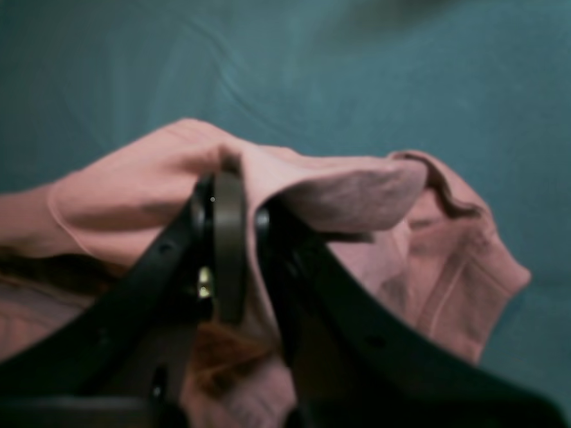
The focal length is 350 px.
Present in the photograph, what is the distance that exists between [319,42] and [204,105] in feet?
0.335

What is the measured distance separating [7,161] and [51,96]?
0.325 ft

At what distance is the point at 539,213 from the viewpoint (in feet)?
0.640

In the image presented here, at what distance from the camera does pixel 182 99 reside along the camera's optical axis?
29.8cm

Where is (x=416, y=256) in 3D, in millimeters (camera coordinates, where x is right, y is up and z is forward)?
(62, -20, 179)

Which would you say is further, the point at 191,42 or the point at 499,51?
the point at 191,42

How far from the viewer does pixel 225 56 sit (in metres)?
0.291

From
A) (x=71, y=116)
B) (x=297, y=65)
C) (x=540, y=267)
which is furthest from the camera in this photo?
(x=71, y=116)

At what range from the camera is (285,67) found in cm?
26.5

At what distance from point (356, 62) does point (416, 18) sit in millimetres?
44

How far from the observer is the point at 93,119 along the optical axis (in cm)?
34.3

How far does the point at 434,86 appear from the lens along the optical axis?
0.227m

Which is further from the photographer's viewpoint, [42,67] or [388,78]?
[42,67]

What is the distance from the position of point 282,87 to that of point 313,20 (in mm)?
56

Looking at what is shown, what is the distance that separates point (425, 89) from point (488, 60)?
0.035 metres

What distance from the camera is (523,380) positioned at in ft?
0.592

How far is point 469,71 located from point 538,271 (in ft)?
0.387

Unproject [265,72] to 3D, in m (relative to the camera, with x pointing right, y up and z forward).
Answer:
(-0.016, 0.110, 0.271)

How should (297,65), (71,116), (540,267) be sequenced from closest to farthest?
1. (540,267)
2. (297,65)
3. (71,116)

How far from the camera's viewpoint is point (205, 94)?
289 millimetres

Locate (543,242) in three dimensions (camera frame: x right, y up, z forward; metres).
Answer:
(0.126, -0.014, 0.191)

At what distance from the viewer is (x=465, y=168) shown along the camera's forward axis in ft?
0.691

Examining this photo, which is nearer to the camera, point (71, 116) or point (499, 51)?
point (499, 51)
